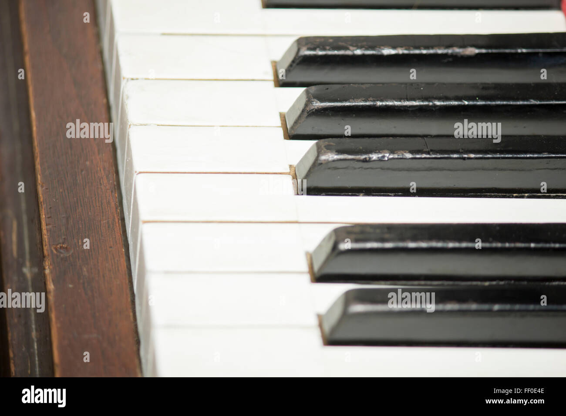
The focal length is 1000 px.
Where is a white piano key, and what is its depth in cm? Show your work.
Location: (222, 248)
Endpoints: (140, 248), (303, 249)
Span in pixels = √((303 − 140)² + (249 − 248)²) = 163 px
Real span ≈ 4.9 cm
Depth = focal length × real span / span in pixels = 1000 × 4.9 / 163 = 30.1 cm
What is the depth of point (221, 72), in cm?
34.8
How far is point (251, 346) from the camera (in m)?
0.284
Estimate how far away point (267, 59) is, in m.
0.354
